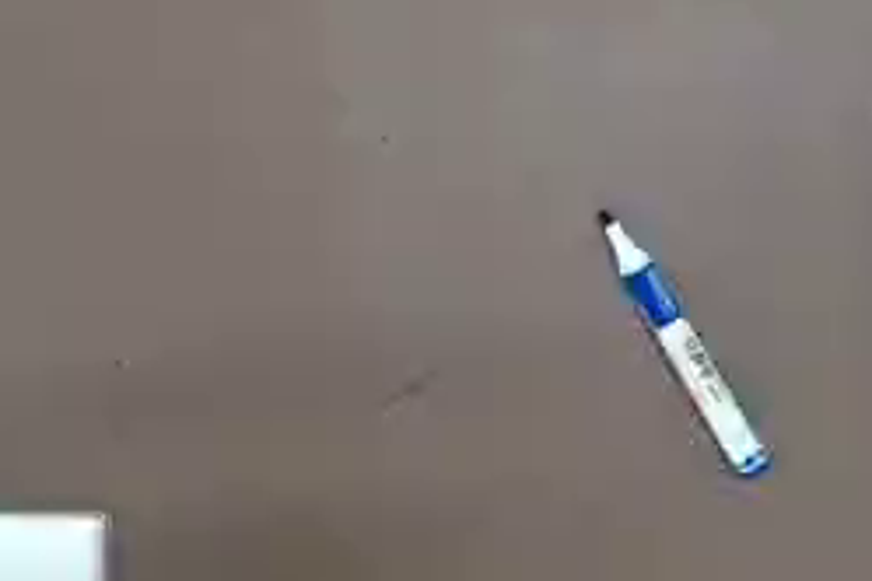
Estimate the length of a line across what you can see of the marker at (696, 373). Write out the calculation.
True size ≈ 13.7 cm
Edge pixels: (601, 211), (756, 473)
Size in pixels = √((756 − 601)² + (473 − 211)²) = 304 px
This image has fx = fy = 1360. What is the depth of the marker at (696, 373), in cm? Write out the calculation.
Depth = focal length × true size ÷ size in pixels = 1360 × 13.7 ÷ 304 = 61.3 cm
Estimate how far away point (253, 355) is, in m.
0.61
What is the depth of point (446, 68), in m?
0.62
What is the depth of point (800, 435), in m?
0.62
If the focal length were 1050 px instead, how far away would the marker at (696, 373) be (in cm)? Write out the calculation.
Depth = focal length × true size ÷ size in pixels = 1050 × 13.7 ÷ 304 = 47.3 cm
